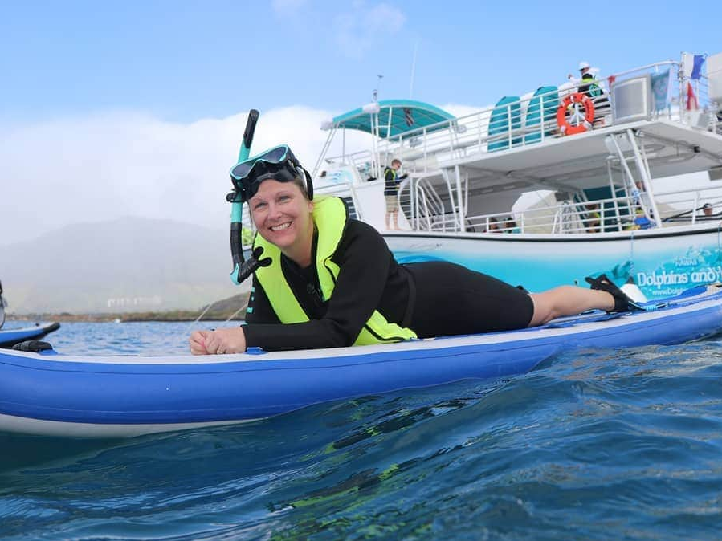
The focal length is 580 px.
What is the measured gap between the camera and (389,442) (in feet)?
7.23

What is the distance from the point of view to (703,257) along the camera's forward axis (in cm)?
840

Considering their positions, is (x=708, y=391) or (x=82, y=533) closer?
(x=82, y=533)

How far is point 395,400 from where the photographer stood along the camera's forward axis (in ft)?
9.62

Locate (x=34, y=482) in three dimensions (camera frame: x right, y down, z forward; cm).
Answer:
(-126, 82, 225)

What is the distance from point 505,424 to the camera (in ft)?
7.35

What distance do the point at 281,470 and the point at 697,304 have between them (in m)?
4.24

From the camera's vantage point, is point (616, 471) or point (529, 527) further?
point (616, 471)

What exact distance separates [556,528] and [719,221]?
27.9 ft

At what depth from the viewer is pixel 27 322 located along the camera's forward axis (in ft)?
115

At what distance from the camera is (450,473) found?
1.77 metres

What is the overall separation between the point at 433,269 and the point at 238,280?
1142 mm

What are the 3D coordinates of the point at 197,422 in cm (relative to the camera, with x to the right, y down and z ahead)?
(-77, 71, 274)

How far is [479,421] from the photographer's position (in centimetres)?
232

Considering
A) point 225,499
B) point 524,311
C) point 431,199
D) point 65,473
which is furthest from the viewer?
point 431,199

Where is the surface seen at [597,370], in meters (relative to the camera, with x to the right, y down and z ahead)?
(1.25, 0.53, 3.07)

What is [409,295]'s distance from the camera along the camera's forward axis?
3.39m

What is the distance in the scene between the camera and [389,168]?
41.3 feet

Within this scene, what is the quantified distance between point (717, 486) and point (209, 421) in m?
2.07

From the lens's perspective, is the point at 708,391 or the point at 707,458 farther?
the point at 708,391

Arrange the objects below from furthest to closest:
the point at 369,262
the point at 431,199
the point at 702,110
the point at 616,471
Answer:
the point at 431,199 → the point at 702,110 → the point at 369,262 → the point at 616,471

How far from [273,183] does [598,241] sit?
296 inches

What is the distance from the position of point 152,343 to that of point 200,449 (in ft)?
39.4
